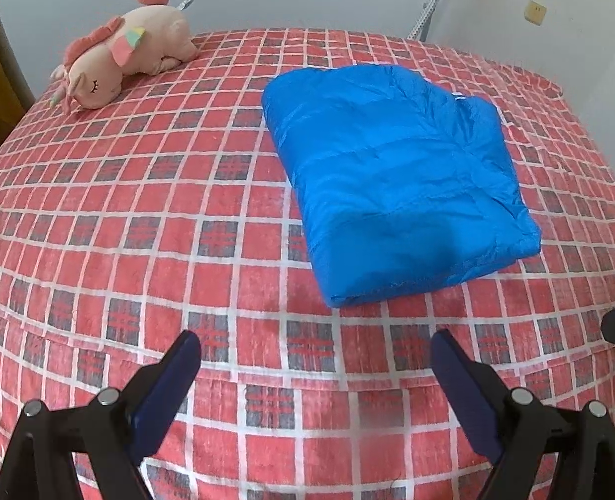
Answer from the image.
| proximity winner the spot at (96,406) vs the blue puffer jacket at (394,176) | spot at (96,406) |
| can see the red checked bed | Yes |
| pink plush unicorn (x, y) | (126,56) |
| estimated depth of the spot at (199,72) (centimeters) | 48.2 |
